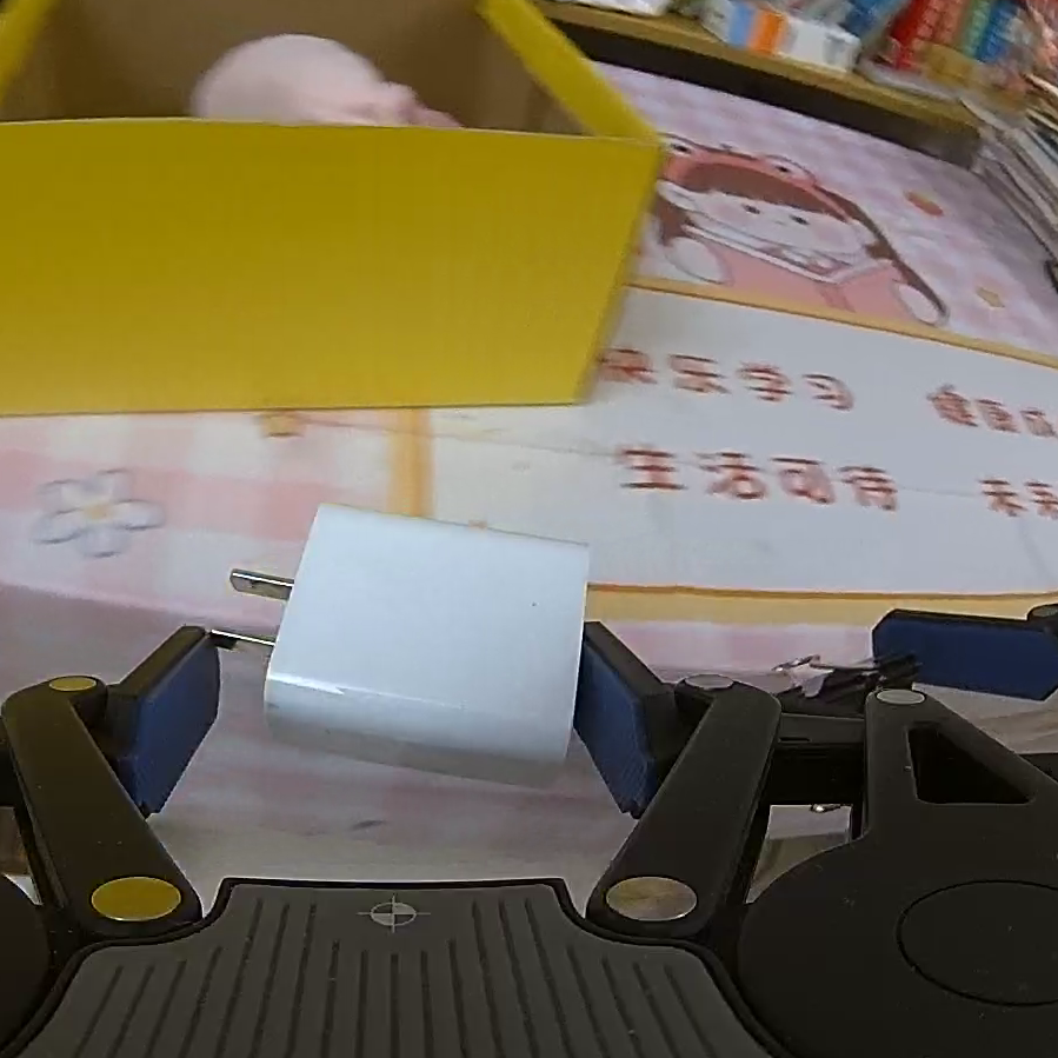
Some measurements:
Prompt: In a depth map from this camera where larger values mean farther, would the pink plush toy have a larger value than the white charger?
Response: yes

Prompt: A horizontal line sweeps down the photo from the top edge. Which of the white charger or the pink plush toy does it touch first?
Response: the pink plush toy

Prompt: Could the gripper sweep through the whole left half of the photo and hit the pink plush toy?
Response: yes

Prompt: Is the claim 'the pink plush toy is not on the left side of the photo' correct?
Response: no

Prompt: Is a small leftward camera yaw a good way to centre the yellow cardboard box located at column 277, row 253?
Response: yes

